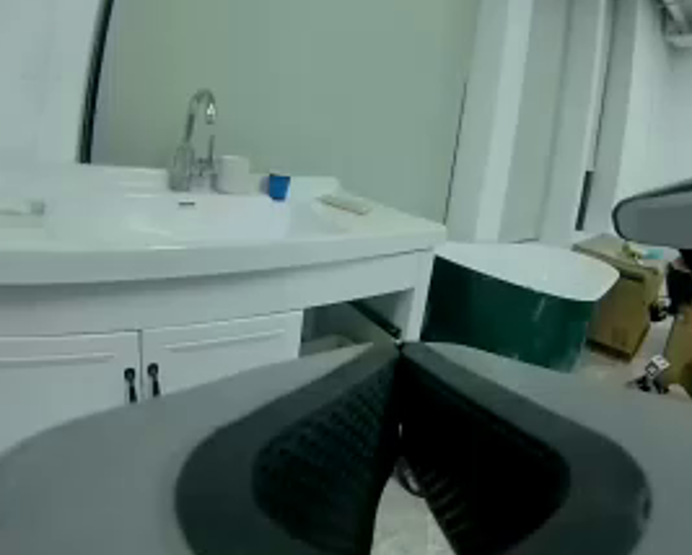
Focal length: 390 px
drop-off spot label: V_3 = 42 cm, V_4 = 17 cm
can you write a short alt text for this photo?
a gripper's view of a white sink vanity with a chrome faucet.
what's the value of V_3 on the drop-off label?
V_3 is 42 cm.
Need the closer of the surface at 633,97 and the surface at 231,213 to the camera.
The surface at 231,213.
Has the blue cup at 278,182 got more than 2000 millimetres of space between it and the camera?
No.
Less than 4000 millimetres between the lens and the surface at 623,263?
Yes.
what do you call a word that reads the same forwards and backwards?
it's called a palindrome.
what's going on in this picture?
a gripper with grey and black fingers is pointed toward a white bathroom-style vanity with a sink, with a big green and white tub-like object and some cardboard boxes off to the right.
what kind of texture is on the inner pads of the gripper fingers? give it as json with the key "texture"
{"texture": "ridged"}
